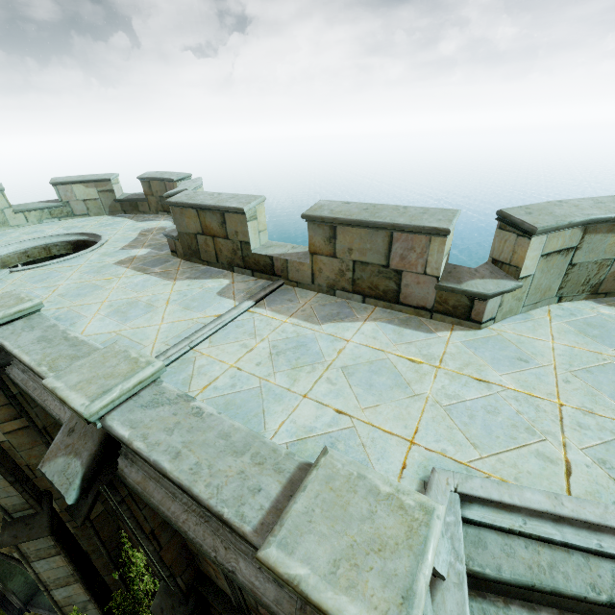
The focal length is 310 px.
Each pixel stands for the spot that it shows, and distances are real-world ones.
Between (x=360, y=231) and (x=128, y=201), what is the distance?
11.7m

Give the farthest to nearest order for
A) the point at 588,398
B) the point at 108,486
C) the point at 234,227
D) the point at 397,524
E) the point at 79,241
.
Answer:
the point at 79,241 → the point at 234,227 → the point at 108,486 → the point at 588,398 → the point at 397,524

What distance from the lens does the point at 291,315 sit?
5.16 meters

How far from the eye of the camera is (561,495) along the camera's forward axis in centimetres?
242

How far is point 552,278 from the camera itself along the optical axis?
4.71 meters

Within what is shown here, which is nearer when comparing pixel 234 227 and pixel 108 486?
pixel 108 486

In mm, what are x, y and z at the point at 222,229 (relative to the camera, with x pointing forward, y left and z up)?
(6449, 1784, 1643)

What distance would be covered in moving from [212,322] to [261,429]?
88.3 inches

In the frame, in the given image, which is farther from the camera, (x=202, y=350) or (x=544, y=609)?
(x=202, y=350)

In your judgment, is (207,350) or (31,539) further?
(31,539)

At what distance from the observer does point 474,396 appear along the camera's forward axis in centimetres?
346

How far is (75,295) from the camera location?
6.26 meters

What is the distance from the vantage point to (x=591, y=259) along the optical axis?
4723 millimetres

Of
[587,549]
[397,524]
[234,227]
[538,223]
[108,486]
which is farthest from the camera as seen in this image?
[234,227]

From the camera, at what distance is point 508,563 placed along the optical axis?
2.28 metres

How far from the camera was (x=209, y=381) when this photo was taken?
3.87m

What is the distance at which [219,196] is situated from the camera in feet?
21.5

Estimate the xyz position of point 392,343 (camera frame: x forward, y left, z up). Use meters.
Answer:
(4.36, -1.21, -0.51)

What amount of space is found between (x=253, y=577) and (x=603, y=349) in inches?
194

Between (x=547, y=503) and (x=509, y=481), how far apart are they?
0.28 metres

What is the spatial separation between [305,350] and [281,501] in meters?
2.12

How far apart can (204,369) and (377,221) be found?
10.5 feet

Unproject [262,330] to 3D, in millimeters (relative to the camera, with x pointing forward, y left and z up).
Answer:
(4824, 701, -354)
